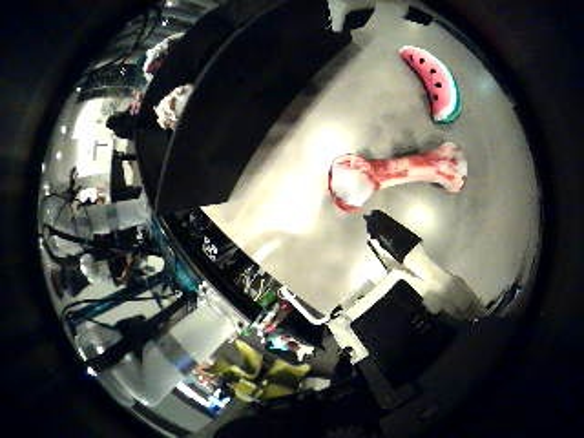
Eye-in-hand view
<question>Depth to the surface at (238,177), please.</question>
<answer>About 231 mm.</answer>
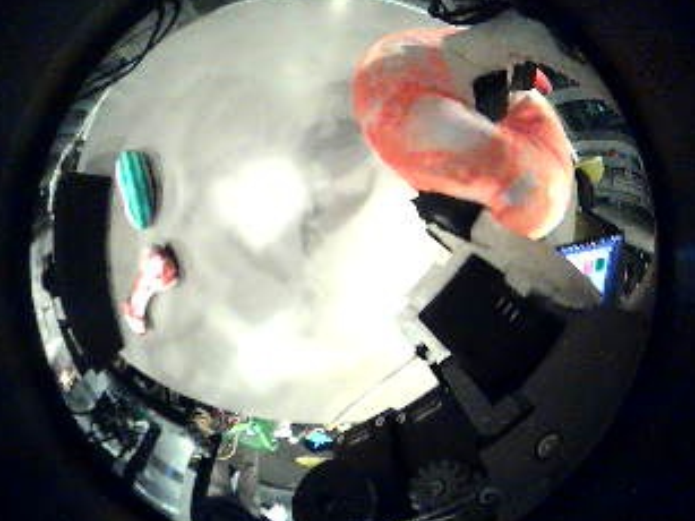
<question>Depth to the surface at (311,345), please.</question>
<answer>About 211 mm.</answer>
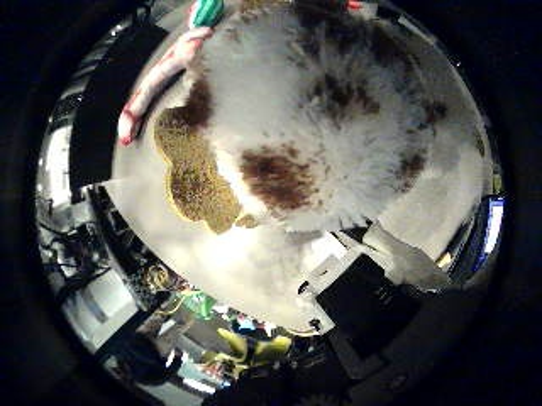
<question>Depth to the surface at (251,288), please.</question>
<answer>About 130 mm.</answer>
